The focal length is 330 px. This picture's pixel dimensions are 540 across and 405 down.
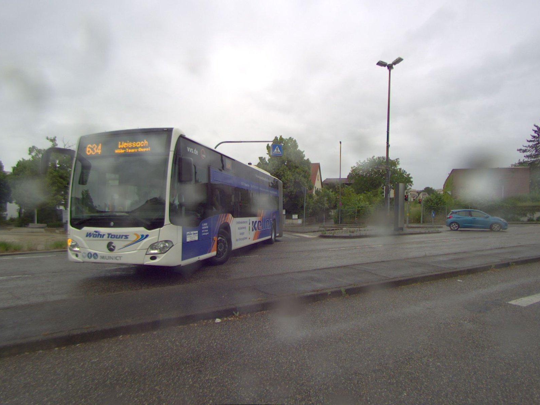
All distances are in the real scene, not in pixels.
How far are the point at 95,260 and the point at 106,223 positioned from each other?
2.37ft

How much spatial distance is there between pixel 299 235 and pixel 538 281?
11.7 metres

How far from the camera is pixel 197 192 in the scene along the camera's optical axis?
658 centimetres

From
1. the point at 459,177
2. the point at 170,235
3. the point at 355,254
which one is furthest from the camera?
the point at 459,177

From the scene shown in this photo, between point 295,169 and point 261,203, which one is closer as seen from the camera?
point 261,203

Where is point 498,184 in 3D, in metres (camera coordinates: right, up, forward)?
(47.10, 3.64, 71.37)

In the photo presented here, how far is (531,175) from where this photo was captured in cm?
7147

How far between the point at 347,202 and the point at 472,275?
3936 cm

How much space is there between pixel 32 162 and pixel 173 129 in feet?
120

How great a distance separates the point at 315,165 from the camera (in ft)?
214

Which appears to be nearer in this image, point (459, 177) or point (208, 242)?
point (208, 242)

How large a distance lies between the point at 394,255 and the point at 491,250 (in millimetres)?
3003

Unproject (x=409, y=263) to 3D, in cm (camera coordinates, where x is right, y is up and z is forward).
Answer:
(320, -135, 786)

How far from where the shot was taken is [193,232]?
6.72 m

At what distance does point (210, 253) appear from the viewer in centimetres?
740

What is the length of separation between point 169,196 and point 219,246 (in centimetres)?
212

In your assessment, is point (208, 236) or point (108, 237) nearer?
point (108, 237)

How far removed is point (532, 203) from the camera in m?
40.2

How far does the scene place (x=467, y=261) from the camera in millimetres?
8439

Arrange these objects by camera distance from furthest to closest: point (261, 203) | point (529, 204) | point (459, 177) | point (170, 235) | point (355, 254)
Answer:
point (459, 177) > point (529, 204) > point (261, 203) > point (355, 254) > point (170, 235)

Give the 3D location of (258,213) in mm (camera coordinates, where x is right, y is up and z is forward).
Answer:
(-429, -365, 12075)

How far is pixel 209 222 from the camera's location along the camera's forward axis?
7.42m

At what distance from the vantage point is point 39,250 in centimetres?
1068
